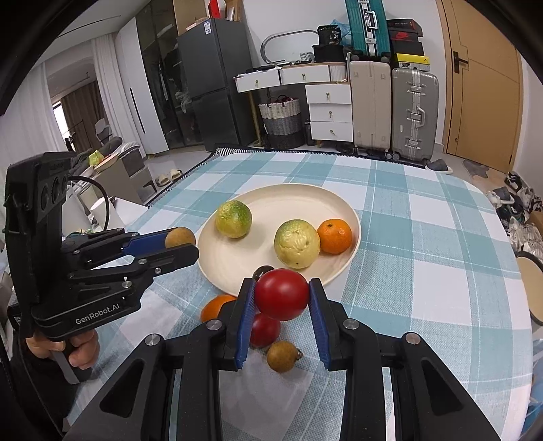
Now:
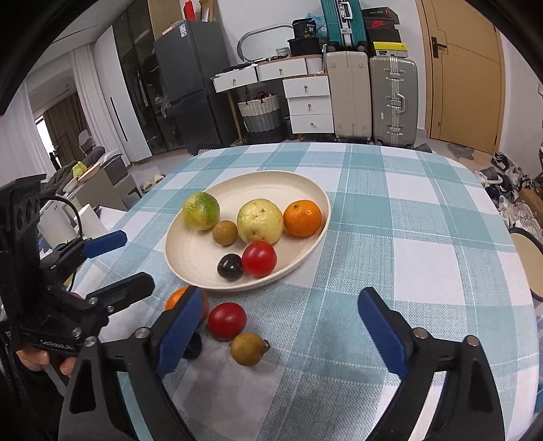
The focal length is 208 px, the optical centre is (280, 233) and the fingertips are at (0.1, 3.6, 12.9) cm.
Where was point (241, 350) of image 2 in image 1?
[278, 358]
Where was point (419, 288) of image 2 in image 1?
[433, 308]
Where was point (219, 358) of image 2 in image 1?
[252, 364]
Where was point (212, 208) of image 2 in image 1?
[246, 218]
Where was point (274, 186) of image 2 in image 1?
[304, 199]
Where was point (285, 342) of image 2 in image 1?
[315, 351]
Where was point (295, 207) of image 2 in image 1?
[329, 226]
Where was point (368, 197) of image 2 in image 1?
[391, 218]
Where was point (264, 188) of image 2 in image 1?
[295, 200]
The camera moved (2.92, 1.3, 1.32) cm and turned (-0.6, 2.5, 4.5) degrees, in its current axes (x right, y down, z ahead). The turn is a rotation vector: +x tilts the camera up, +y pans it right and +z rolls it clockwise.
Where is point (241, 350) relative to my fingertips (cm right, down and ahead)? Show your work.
Match in image 1: (278, 358)
Lens distortion: too large to triangulate
Depth ≈ 13.7 cm
Right of the camera ≈ -3.0 cm
Down from the camera ≈ 8.8 cm
From the fingertips = (right, down, depth) − fingertips = (-3.0, 8.8, 13.7) − (0.1, 3.6, 12.9) = (-3.1, 5.2, 0.8) cm
Between the fingers? no
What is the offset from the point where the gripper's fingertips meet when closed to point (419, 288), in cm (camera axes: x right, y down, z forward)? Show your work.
Match in image 1: (433, 308)
Lens distortion: too large to triangulate
Depth ≈ 16.8 cm
Right of the camera ≈ 13.8 cm
Down from the camera ≈ 5.4 cm
From the fingertips = (right, down, depth) − fingertips = (13.8, 5.4, 16.8) − (0.1, 3.6, 12.9) = (13.7, 1.8, 3.9) cm
Between the fingers? no
